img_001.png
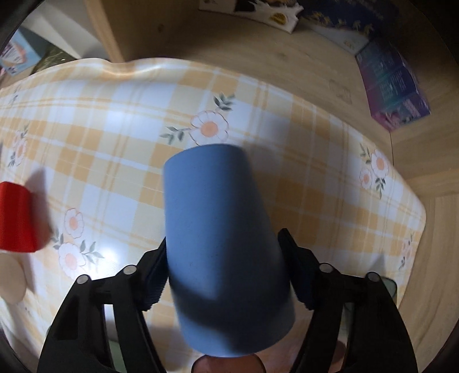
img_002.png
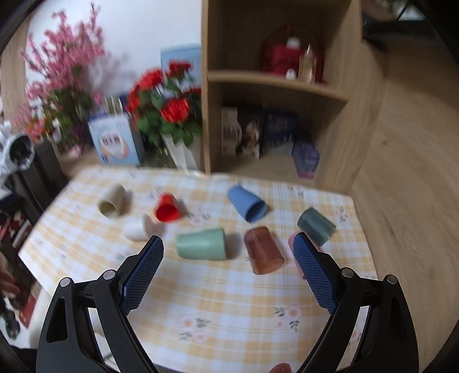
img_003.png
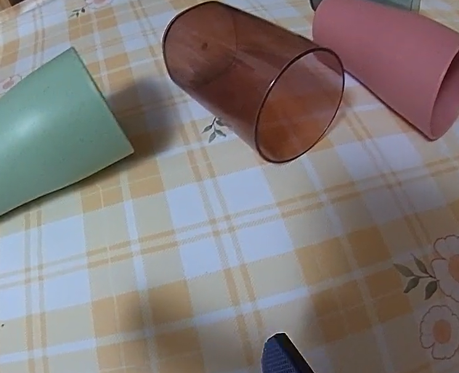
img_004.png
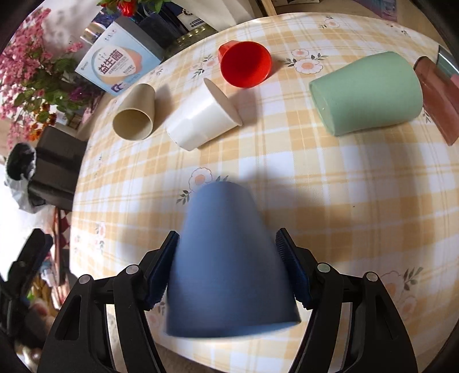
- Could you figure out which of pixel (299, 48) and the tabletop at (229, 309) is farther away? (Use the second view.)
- It's pixel (299, 48).
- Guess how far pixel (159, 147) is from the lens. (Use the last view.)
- I'd estimate 25 centimetres.
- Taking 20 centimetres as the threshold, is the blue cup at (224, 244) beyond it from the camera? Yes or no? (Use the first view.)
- No
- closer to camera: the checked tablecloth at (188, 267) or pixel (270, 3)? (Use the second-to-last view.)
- Looks like the checked tablecloth at (188, 267).
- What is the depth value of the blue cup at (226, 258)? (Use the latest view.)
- The blue cup at (226, 258) sits about 8 centimetres away.
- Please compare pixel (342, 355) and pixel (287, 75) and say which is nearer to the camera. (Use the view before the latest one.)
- Pixel (342, 355), by the look of it.
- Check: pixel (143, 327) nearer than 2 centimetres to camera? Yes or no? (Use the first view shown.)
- No
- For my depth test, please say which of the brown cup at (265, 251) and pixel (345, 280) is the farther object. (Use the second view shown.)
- I'd go with the brown cup at (265, 251).
